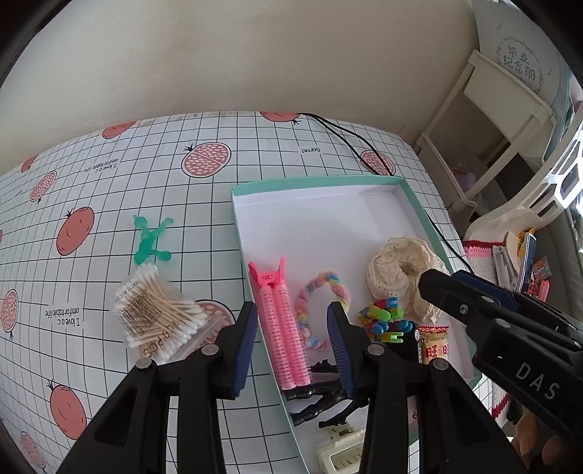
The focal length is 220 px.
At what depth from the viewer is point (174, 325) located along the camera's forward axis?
14.7 cm

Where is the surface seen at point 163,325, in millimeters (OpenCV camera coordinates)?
(-96, 57, 144)

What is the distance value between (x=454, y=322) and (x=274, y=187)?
0.891 feet

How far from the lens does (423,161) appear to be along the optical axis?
44.7 centimetres

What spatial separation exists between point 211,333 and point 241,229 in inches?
4.09

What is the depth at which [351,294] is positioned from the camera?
0.696 ft

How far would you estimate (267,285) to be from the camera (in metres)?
0.177

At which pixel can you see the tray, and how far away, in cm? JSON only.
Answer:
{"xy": [415, 204], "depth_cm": 26.0}

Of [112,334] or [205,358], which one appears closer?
[205,358]

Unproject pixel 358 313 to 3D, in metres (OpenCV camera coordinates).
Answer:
(0.065, 0.061, 0.202)

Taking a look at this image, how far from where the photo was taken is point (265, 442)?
139mm

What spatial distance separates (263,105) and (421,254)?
38.1 cm

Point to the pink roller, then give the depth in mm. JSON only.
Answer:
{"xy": [282, 328], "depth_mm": 161}

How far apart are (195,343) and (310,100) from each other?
1.445ft

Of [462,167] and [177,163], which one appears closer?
[177,163]

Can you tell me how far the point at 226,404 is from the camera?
0.149 meters

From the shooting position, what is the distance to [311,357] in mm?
179

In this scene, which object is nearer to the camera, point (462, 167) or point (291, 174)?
point (291, 174)

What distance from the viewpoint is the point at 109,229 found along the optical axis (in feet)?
0.625
